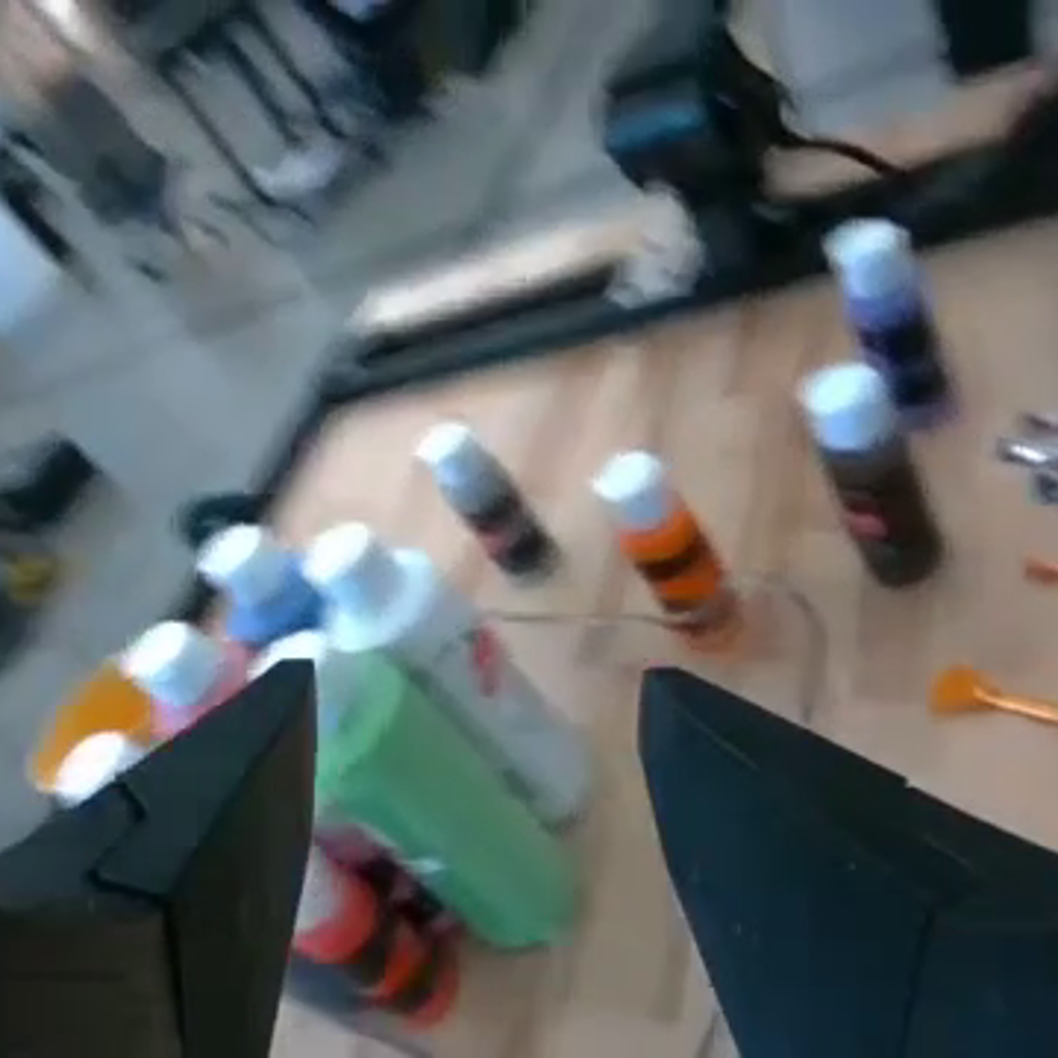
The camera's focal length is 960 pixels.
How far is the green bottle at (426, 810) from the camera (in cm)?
34.1
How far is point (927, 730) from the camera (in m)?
0.354
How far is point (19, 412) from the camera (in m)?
4.733
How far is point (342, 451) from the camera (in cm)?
77.1
